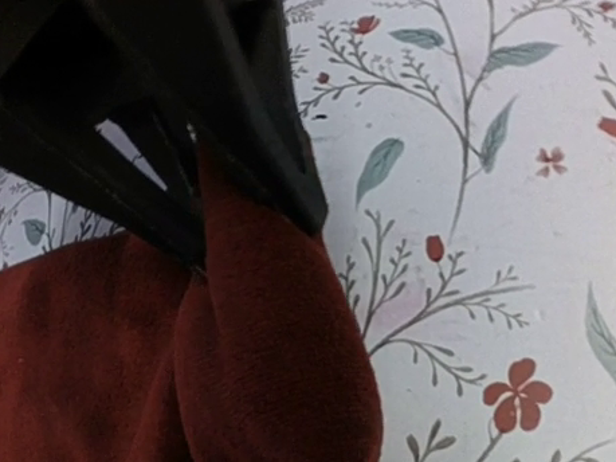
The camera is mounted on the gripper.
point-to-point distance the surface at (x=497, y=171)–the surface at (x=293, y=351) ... 3.3 inches
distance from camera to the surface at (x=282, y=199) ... 4.1 inches
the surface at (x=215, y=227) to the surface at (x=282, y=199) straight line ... 0.7 inches
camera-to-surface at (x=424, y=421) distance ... 4.3 inches
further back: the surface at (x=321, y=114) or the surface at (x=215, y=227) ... the surface at (x=321, y=114)
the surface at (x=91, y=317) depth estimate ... 6.1 inches
